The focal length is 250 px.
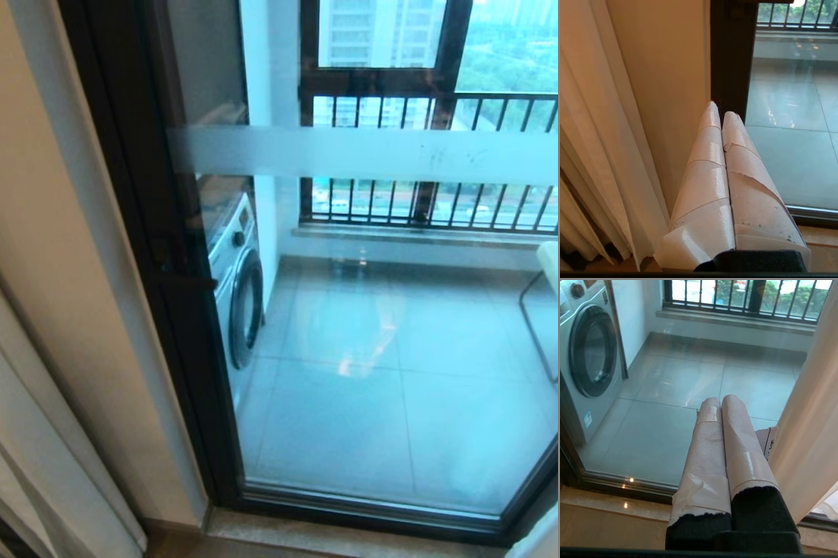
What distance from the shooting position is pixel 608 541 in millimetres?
1101

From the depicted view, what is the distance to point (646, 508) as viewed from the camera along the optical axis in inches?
47.21

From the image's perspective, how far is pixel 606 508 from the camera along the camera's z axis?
1.206m

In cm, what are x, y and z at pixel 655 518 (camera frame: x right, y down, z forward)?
(-20.3, 46.7, 116.1)

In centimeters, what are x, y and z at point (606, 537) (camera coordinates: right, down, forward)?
(-41.9, 53.9, 111.5)

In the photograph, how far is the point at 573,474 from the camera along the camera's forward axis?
3.946 ft

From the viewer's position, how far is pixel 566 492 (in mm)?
1274

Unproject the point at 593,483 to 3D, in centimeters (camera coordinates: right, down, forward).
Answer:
(-53.3, 32.8, 124.2)

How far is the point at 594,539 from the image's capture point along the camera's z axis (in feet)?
3.640

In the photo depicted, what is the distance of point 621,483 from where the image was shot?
1239 millimetres

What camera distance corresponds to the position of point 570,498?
4.102 ft

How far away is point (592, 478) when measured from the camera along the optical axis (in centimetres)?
124.9
